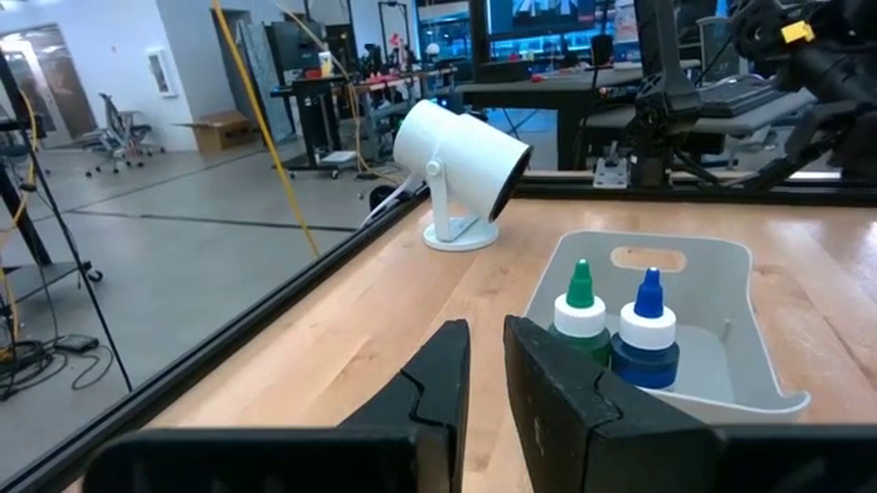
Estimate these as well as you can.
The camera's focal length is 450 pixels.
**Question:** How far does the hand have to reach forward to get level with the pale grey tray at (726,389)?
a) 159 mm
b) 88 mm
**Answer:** a)

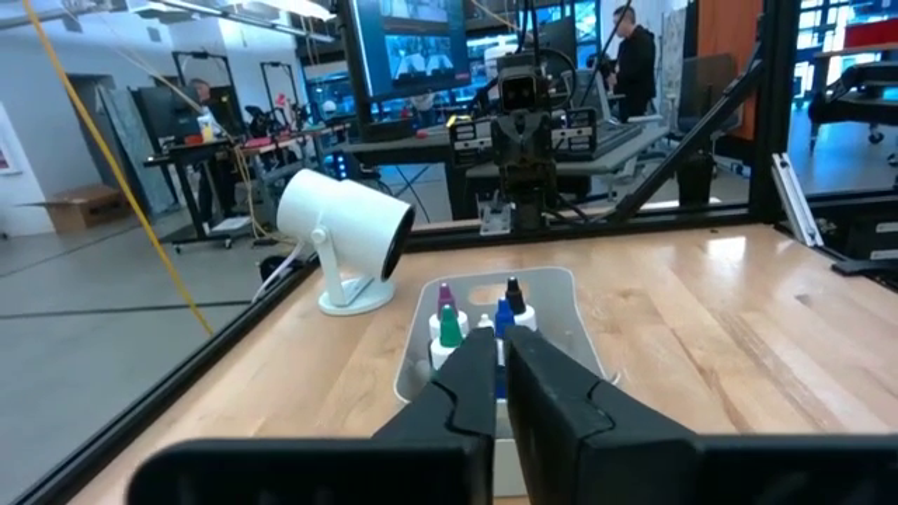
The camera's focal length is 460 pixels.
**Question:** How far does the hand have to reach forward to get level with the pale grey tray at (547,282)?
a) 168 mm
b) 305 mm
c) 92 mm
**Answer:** b)

